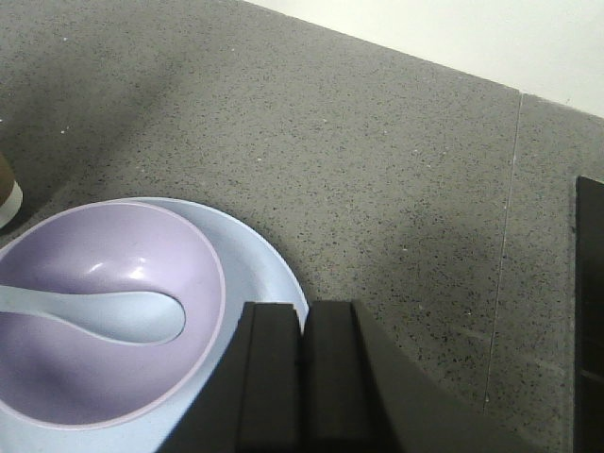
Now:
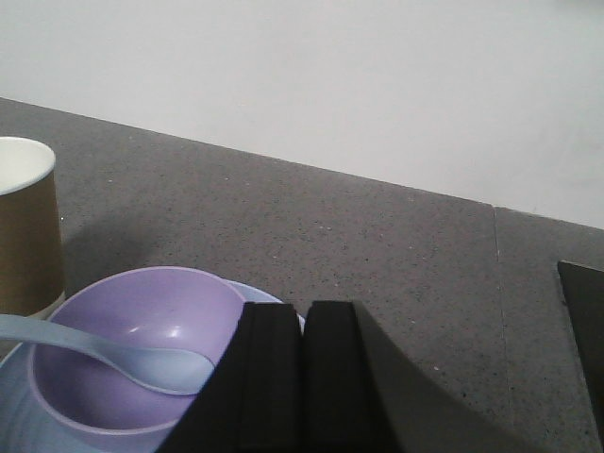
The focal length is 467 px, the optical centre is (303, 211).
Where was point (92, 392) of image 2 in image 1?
[52, 341]
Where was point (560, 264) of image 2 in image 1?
[580, 179]
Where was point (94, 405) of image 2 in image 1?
[54, 356]
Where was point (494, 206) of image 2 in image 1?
[521, 92]
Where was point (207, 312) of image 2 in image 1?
[174, 252]
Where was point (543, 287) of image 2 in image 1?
[554, 207]
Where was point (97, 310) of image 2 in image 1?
[47, 252]
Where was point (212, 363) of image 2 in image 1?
[182, 307]
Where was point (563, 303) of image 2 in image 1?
[573, 229]
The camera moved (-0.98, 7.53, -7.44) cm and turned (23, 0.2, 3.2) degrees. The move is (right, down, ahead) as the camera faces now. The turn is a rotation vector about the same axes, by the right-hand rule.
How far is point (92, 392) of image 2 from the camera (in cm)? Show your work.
Match in image 1: (52, 341)
Lens distortion: small
Corrected for the turn = (52, 341) rotated by (-23, -0.2, -3.2) degrees = (5, 603)
Parallax in y = 603 − 392 = 211 px
Pixels from centre = 603 − 211 = 392 px
Depth = (focal length × move down − pixels from centre × move ahead) / parallax = (467 × 7.53 − 392 × (-7.44)) / 211 = (3516.51 − (-2916.48)) / 211 = 6432.99 / 211 = 30.5 cm
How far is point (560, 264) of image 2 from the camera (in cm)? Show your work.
Match in image 1: (580, 179)
Lens distortion: small
Corrected for the turn = (580, 179) rotated by (-23, -0.2, -3.2) degrees = (594, 356)
Parallax in y = 356 − 264 = 92 px
Pixels from centre = 356 − 211 = 145 px
Depth = (focal length × move down − pixels from centre × move ahead) / parallax = (467 × 7.53 − 145 × (-7.44)) / 92 = (3516.51 − (-1078.8)) / 92 = 4595.31 / 92 = 49.9 cm
